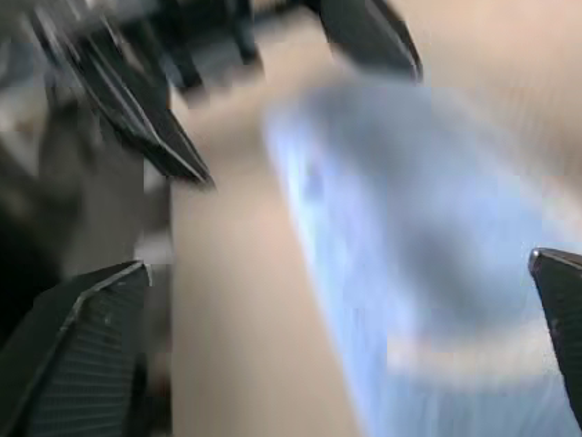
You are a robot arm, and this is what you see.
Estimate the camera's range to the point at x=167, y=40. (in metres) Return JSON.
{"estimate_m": 0.199}
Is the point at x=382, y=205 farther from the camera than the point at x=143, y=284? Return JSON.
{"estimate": true}
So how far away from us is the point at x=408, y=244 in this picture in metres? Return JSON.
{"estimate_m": 0.234}
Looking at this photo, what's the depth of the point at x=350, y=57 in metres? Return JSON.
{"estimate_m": 0.192}
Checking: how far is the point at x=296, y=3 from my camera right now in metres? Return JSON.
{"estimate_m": 0.209}
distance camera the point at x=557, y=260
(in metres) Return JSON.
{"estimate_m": 0.093}
